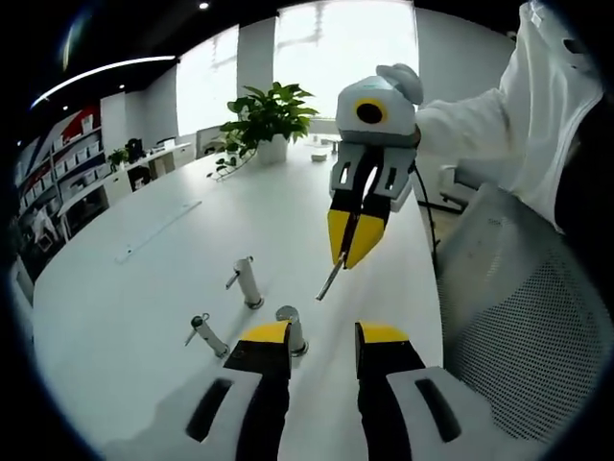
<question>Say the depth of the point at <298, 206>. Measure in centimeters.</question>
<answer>approximately 46.1 centimeters</answer>
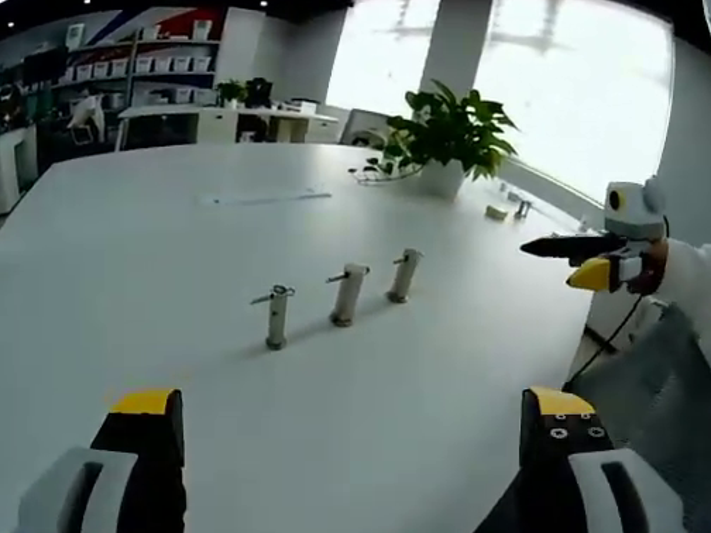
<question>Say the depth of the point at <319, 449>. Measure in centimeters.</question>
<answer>approximately 18.5 centimeters</answer>
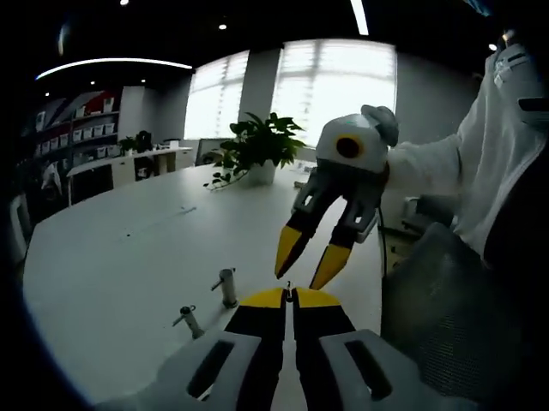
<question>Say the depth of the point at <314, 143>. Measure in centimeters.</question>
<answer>approximately 241.4 centimeters</answer>
